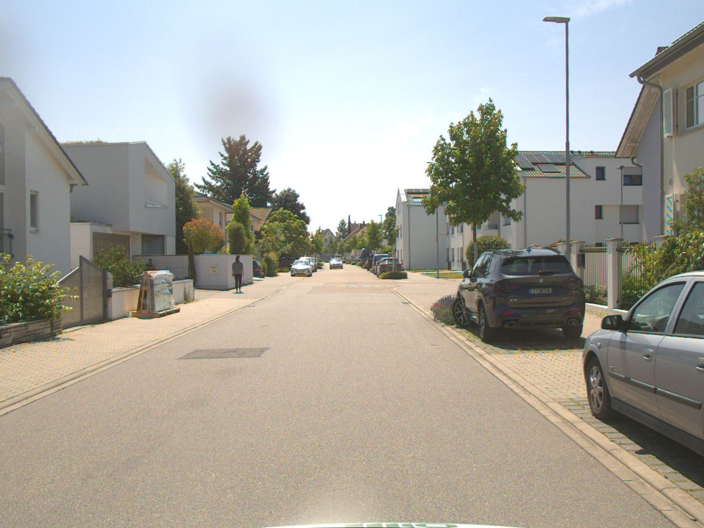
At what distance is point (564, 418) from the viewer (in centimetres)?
705

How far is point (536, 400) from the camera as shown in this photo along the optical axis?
7975 mm

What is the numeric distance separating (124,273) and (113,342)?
6.12 meters

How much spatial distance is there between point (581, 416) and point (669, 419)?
5.31 ft

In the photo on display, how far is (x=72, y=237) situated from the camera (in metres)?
31.1

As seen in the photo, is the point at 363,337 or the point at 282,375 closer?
the point at 282,375

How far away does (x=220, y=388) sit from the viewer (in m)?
8.72

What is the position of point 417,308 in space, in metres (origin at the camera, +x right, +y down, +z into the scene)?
(2.19, 1.42, 23.78)

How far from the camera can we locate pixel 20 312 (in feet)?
45.7

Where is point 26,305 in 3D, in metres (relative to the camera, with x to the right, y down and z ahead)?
(-6.46, 0.78, 14.19)

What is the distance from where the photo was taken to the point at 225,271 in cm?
3702

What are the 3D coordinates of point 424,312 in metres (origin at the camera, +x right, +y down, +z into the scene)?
(2.21, 1.42, 21.73)

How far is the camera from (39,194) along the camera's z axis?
23387 millimetres

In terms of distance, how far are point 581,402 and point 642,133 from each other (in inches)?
1350

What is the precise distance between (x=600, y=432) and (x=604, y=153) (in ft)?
193

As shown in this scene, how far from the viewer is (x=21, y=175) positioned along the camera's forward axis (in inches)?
882

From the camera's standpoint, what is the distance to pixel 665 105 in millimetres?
20507

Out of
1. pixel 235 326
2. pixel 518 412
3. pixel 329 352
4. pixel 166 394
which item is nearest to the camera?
pixel 518 412

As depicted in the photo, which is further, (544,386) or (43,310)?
(43,310)

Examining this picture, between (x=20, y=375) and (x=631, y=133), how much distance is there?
1398 inches

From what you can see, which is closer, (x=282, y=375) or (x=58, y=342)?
(x=282, y=375)

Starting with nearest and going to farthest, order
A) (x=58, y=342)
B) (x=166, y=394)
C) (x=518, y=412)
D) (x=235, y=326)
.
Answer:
(x=518, y=412) < (x=166, y=394) < (x=58, y=342) < (x=235, y=326)

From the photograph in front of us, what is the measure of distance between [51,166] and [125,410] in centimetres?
1896
